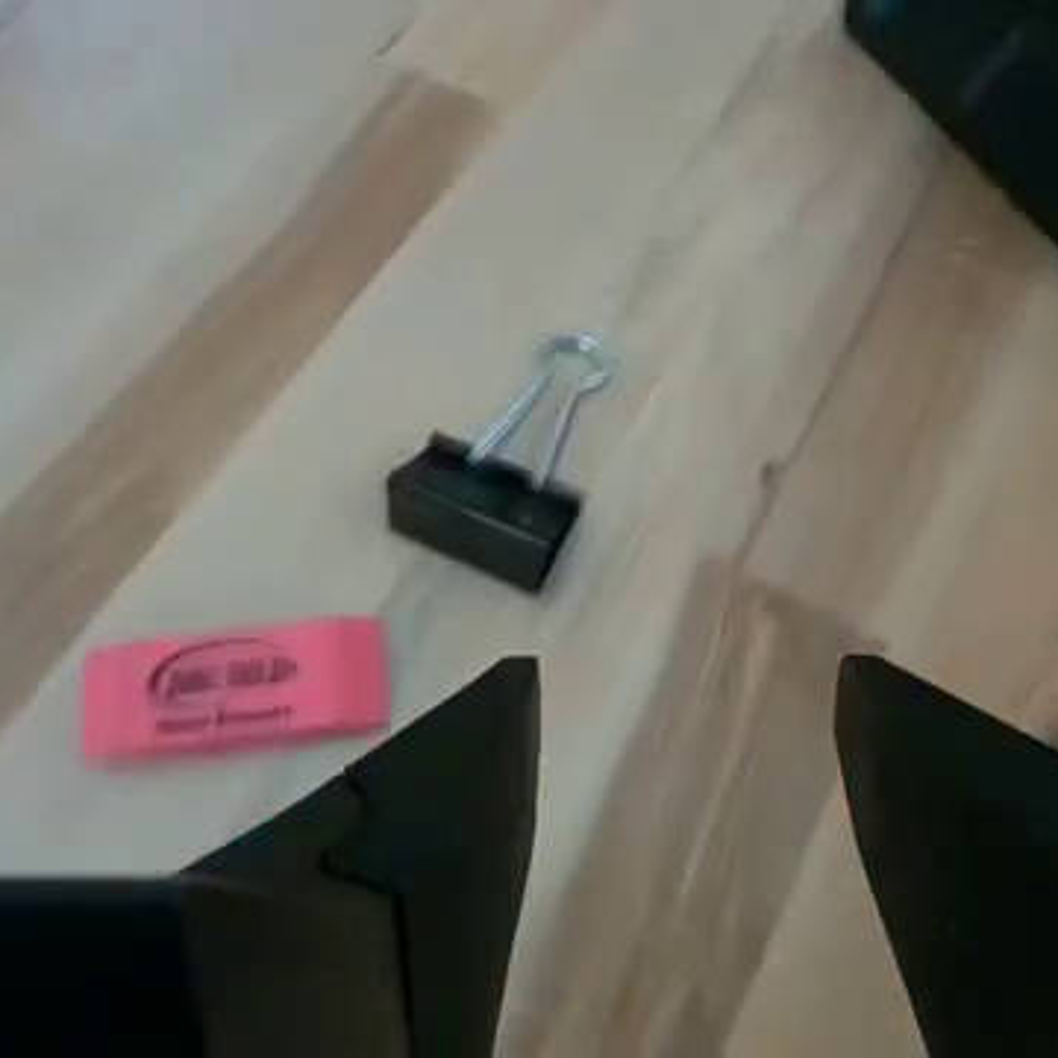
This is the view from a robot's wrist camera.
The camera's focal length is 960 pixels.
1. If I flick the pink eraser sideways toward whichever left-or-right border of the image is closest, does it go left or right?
left
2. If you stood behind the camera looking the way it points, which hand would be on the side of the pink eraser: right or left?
left
